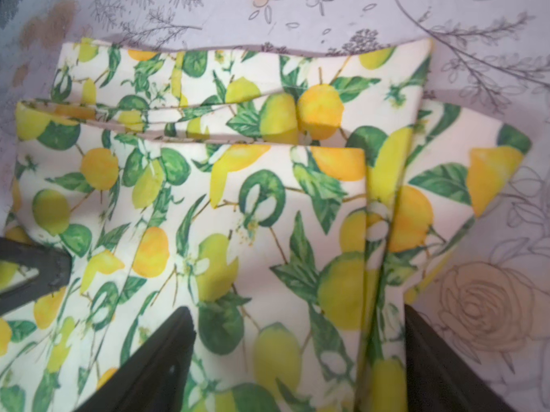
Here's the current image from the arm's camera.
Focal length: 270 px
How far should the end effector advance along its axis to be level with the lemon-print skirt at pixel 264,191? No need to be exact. 1 in
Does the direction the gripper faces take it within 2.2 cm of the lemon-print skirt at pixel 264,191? no
